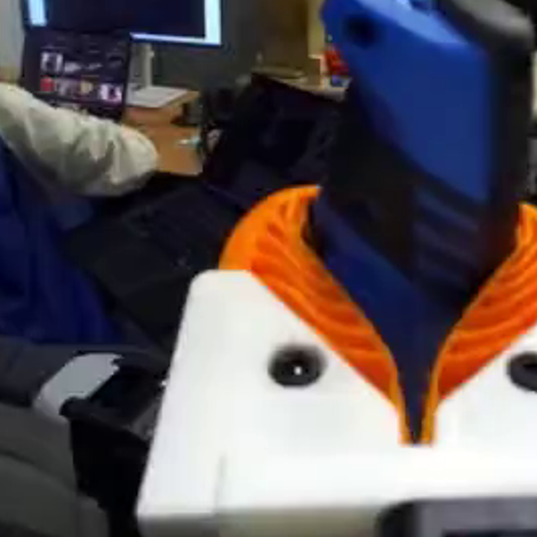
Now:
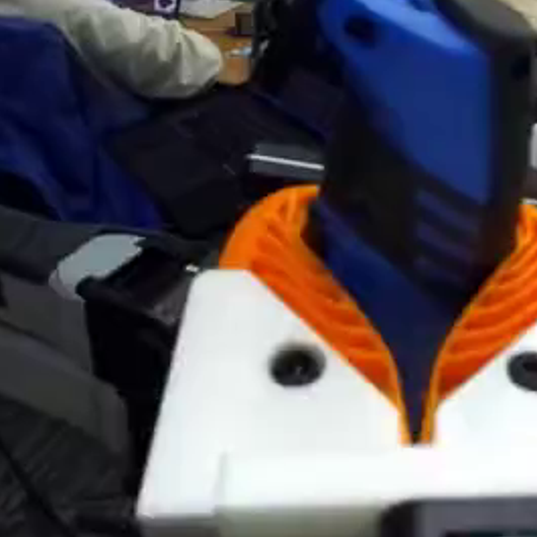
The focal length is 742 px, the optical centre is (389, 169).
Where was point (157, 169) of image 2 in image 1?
[111, 268]
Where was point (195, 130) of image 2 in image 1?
[148, 227]
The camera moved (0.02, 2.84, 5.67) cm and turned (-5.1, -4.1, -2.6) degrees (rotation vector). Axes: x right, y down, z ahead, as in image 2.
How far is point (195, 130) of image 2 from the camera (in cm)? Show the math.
Same point in image 1: (148, 227)
Lens distortion: small
With the camera's turn undone = (148, 227) rotated by (5.1, 4.1, 2.6) degrees = (205, 151)
Shift in y = 151 - 130 = 21 px
Pixels from centre = 151 - 169 = -18 px
Depth = (focal length * move down - pixels from centre * move ahead) / shift = (742 * 2.84 - (-18) * 5.67) / 21 = (2107.28 - (-102.06)) / 21 = 2209.34 / 21 = 105.2 cm
